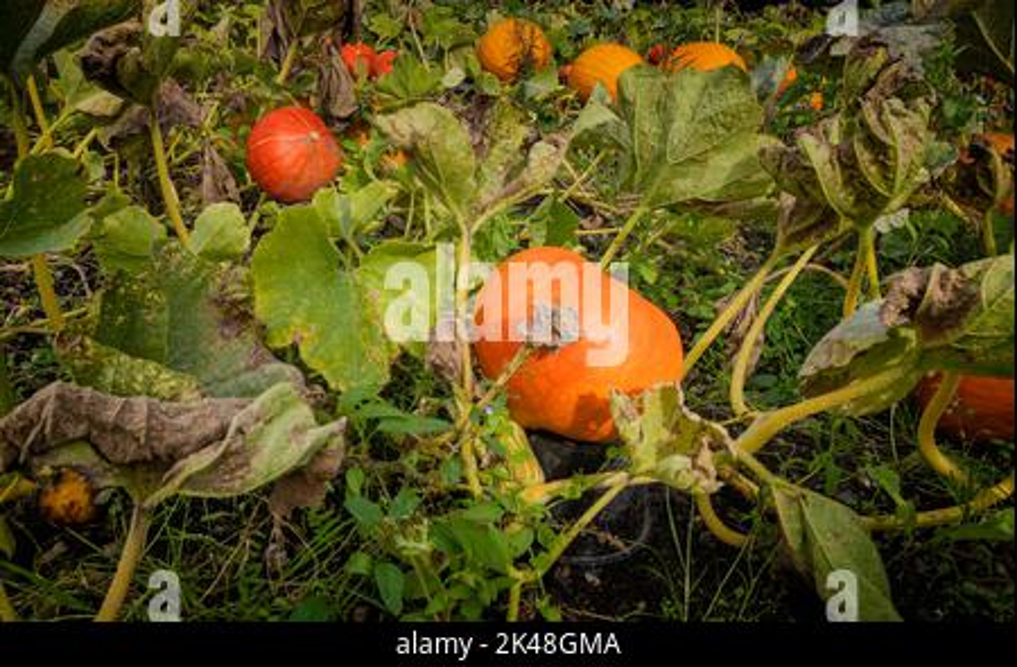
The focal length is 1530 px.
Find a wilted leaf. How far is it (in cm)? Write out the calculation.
Pixel: (920, 333)
Endpoints: (803, 380), (1013, 295)
Apparent size = sqrt((1013 - 803)^2 + (380 - 295)^2) = 227 px
True size ≈ 22.9 cm
Depth = focal length * true size / apparent size = 1530 * 22.9 / 227 = 154.3 cm
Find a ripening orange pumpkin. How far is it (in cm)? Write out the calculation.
Pixel: (579, 358)
Endpoints: (480, 292), (676, 380)
Apparent size = sqrt((676 - 480)^2 + (380 - 292)^2) = 215 px
True size ≈ 25.6 cm
Depth = focal length * true size / apparent size = 1530 * 25.6 / 215 = 182.2 cm
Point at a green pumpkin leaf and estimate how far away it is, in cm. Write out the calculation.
Pixel: (175, 335)
Endpoints: (66, 338), (299, 371)
Apparent size = sqrt((299 - 66)^2 + (371 - 338)^2) = 235 px
True size ≈ 26.6 cm
Depth = focal length * true size / apparent size = 1530 * 26.6 / 235 = 173.2 cm
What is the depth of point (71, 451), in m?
1.491
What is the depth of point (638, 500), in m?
1.810
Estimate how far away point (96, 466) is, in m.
1.496
